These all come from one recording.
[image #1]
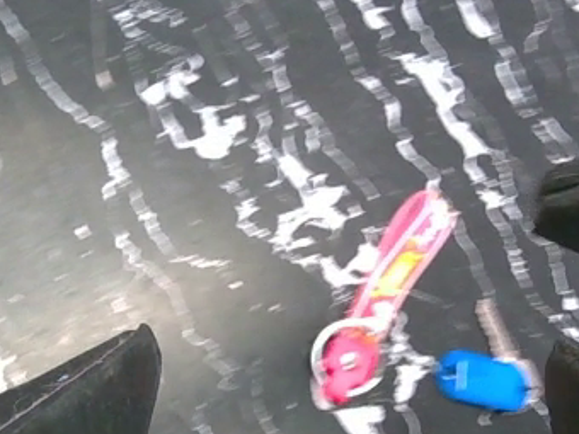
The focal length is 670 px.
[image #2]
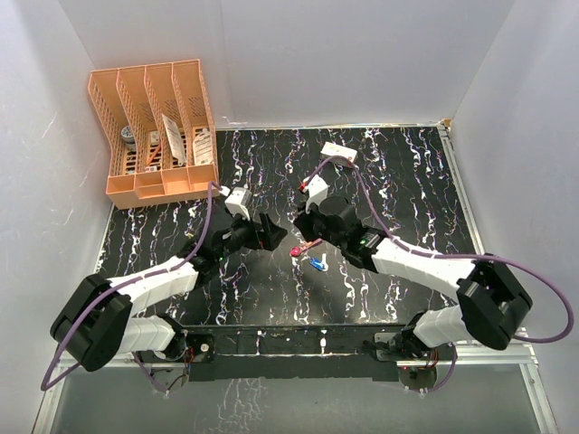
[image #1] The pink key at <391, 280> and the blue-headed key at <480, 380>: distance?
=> ~0.061 metres.
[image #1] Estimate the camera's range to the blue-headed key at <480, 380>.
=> ~0.288 metres.
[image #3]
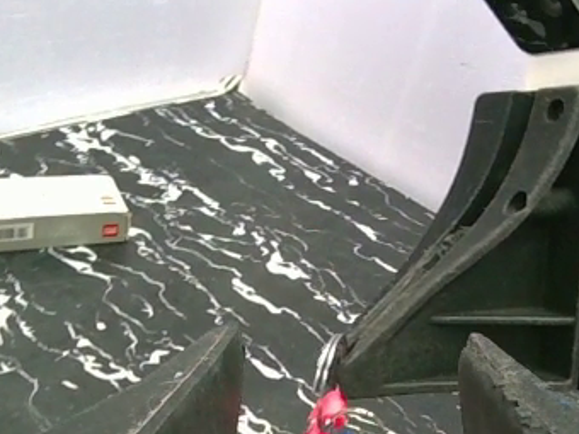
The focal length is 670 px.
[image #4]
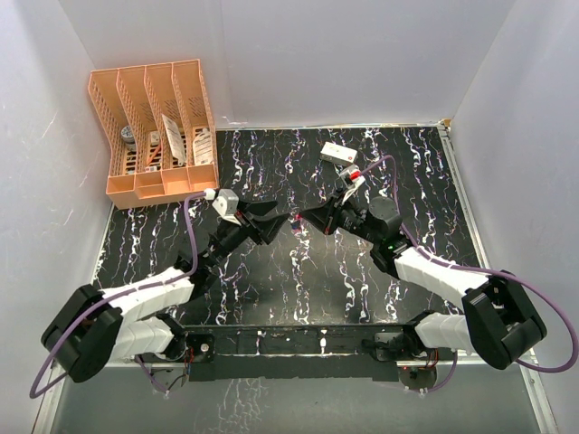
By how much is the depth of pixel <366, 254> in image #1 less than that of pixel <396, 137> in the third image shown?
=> 0.539 metres.
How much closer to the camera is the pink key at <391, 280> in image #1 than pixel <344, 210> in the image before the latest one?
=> 0.422 metres.
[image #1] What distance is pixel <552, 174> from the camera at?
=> ~0.157 metres.
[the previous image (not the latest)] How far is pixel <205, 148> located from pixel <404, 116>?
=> ~0.244 metres.
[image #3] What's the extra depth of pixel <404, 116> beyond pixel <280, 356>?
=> ~0.314 metres.
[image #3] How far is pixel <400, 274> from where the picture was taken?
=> ~0.225 metres.
